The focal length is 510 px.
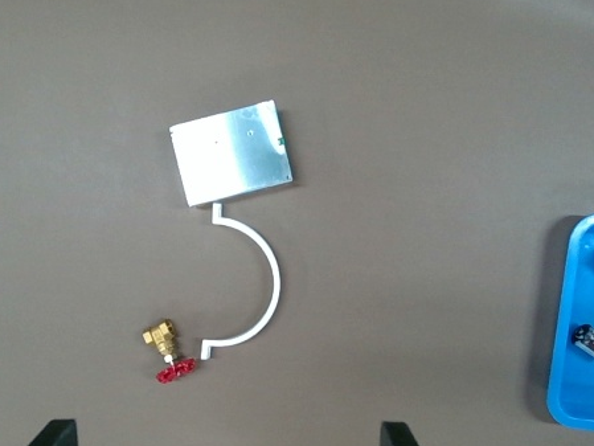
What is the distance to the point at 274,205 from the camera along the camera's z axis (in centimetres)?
65.6

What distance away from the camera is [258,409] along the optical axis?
655mm

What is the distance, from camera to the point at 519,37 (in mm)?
660

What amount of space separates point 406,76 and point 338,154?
128 mm

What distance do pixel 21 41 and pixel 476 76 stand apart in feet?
1.902

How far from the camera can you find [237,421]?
2.149 feet

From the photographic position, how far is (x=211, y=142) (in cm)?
61.9

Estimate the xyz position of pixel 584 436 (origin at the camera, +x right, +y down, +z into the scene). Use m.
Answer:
(0.366, 0.273, 0.661)

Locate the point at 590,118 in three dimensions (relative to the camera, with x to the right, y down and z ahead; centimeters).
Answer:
(35.9, -12.7, 66.1)

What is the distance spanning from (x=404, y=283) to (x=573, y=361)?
233 millimetres

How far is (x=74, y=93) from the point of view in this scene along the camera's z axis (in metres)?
0.653

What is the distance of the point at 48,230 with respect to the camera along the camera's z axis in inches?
25.67

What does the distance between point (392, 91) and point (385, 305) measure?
0.877 ft

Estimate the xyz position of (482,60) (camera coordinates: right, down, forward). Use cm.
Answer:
(22.7, -19.9, 66.0)

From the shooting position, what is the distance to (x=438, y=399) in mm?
659

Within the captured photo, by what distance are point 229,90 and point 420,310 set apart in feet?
1.210

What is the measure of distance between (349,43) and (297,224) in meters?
0.235

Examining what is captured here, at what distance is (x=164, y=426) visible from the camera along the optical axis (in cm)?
65.4
